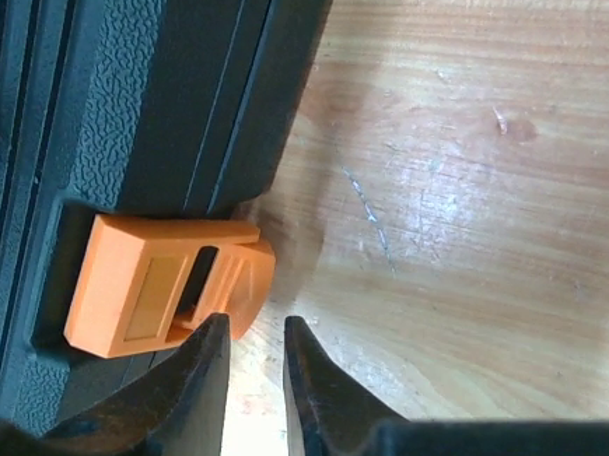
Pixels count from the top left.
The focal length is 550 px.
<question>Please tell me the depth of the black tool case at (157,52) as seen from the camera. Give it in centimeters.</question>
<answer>About 11 cm.</answer>
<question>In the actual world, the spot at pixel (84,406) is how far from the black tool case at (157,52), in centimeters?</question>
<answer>About 9 cm.</answer>
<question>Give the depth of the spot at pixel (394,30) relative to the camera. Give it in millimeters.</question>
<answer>About 143 mm.</answer>
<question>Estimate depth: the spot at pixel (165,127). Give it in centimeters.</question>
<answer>About 12 cm.</answer>
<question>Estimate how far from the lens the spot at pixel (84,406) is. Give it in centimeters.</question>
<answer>About 14 cm.</answer>
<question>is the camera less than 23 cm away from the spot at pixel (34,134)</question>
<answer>Yes.</answer>
